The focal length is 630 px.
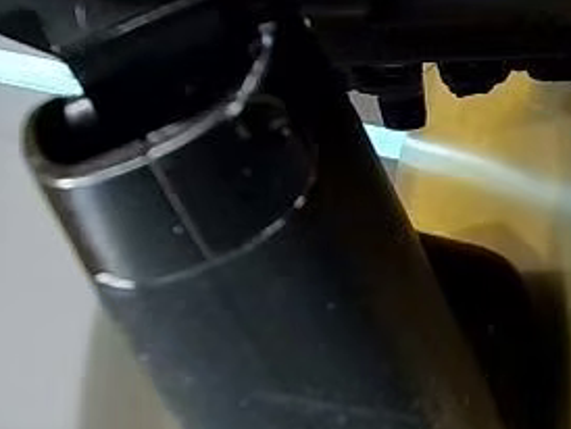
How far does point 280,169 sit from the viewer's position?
5.8 cm

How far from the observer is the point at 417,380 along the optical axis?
0.071 metres

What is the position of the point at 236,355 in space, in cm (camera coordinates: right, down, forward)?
(-0.5, 1.4, 6.5)

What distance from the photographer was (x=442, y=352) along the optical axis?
74mm

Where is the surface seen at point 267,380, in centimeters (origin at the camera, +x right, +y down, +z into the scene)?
(-0.2, 1.7, 6.7)

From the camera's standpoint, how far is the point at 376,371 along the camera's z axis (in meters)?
0.068

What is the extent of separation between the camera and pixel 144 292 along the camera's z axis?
6.3cm

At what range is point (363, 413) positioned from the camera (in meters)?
0.069

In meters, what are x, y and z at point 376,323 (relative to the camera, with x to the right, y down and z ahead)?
(0.010, 0.012, 0.066)

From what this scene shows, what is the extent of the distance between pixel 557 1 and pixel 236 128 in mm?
31

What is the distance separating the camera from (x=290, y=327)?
6.4 cm

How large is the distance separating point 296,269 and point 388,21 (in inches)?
0.98

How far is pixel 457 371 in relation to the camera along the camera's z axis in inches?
2.98

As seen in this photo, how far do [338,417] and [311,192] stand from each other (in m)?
0.027

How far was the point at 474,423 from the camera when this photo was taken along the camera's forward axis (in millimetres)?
78
